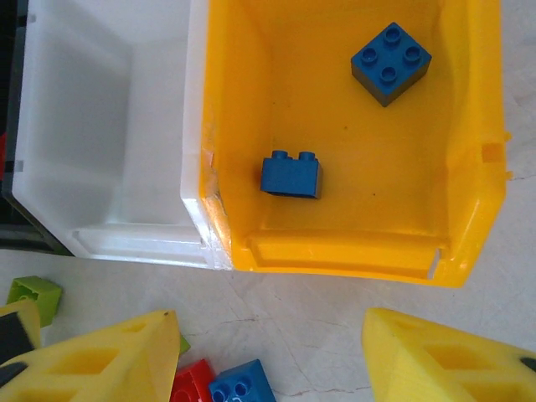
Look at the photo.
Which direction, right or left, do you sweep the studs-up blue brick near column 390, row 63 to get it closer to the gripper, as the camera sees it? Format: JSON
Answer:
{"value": "left"}
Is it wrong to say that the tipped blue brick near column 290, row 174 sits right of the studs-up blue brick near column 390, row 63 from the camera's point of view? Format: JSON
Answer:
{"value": "yes"}
